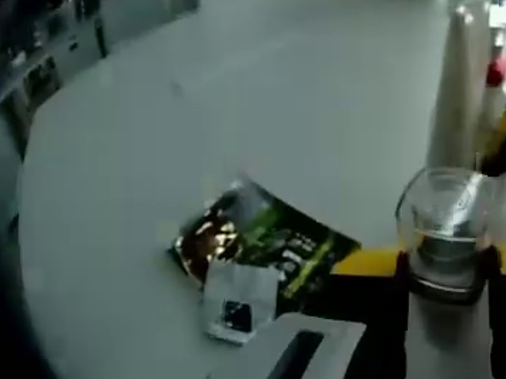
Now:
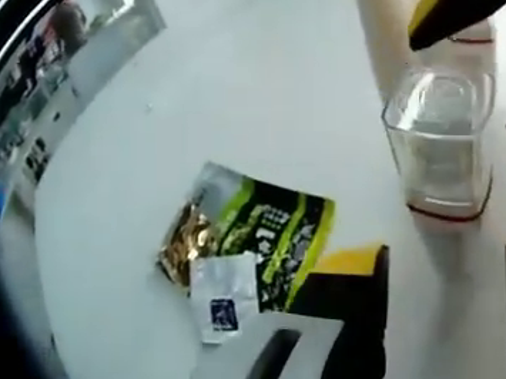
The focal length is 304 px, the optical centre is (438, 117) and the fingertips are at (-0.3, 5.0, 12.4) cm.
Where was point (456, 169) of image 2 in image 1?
[457, 262]
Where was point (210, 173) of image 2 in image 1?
[241, 184]
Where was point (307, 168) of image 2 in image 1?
[336, 204]
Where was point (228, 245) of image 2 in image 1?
[252, 257]
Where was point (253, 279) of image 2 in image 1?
[273, 293]
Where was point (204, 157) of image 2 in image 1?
[231, 162]
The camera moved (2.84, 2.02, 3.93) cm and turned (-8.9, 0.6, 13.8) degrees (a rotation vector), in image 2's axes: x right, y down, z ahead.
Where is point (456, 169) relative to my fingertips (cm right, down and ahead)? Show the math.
Match in image 1: (457, 262)
Lens distortion: too large to triangulate
Depth ≈ 12.7 cm
Right of the camera = (x − centre x) × depth ÷ focal length = (456 − 438) × 12.7 ÷ 304 = 0.8 cm
Down from the camera = (y − centre y) × depth ÷ focal length = (169 − 117) × 12.7 ÷ 304 = 2.2 cm
From the fingertips = (right, down, depth) − fingertips = (0.8, 2.2, 12.7) − (-0.3, 5.0, 12.4) = (1.1, -2.8, 0.3) cm
Would the fingertips close on that exact spot? no
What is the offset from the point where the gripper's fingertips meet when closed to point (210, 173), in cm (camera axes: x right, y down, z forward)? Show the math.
Match in image 1: (241, 184)
Lens distortion: too large to triangulate
Depth ≈ 21.5 cm
Right of the camera ≈ -20.7 cm
Down from the camera ≈ 5.1 cm
From the fingertips = (right, down, depth) − fingertips = (-20.7, 5.1, 21.5) − (-0.3, 5.0, 12.4) = (-20.4, 0.1, 9.1) cm
Would the fingertips close on that exact spot? no
